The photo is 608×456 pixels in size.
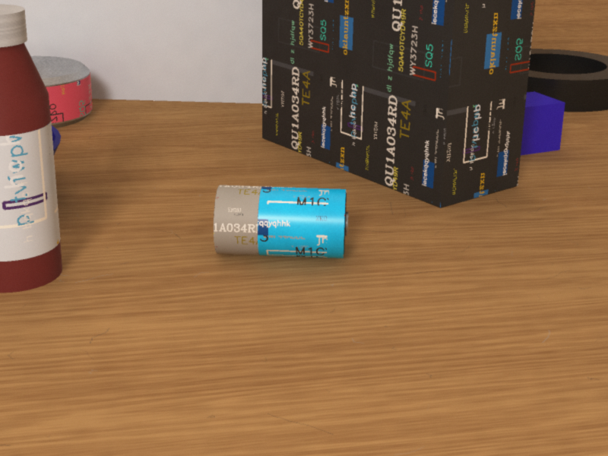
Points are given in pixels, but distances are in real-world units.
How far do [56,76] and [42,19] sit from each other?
3.48 inches

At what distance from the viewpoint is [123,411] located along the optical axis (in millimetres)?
354

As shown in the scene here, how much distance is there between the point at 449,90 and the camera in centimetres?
52.7

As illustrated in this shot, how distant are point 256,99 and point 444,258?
312 millimetres

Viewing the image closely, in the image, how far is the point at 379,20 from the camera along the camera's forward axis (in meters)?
0.557

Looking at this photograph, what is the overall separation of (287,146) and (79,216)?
0.167 metres

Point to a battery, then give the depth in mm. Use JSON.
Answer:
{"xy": [280, 221], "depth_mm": 467}

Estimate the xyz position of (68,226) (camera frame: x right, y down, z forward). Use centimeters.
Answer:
(-12.1, -0.1, 51.9)

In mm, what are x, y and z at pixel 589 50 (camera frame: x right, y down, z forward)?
(273, -170, 967)

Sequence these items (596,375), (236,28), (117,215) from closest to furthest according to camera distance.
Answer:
(596,375) → (117,215) → (236,28)

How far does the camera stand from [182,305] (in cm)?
43.5

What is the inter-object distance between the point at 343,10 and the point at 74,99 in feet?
0.702

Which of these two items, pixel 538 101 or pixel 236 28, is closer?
pixel 538 101

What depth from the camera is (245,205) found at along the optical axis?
1.539 feet

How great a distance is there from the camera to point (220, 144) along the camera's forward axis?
660mm

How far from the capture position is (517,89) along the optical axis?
1.842 feet

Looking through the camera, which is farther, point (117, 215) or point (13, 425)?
point (117, 215)

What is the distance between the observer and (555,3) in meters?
1.238
